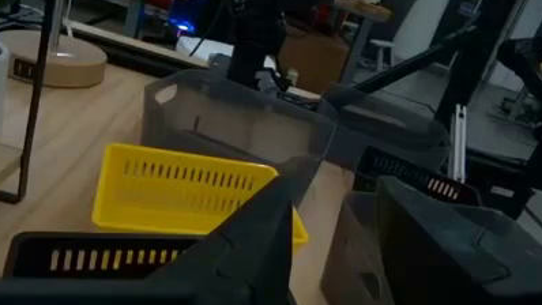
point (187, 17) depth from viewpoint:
2794 millimeters
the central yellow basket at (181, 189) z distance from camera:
411 millimeters
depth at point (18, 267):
252 millimeters
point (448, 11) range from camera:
3929 millimeters
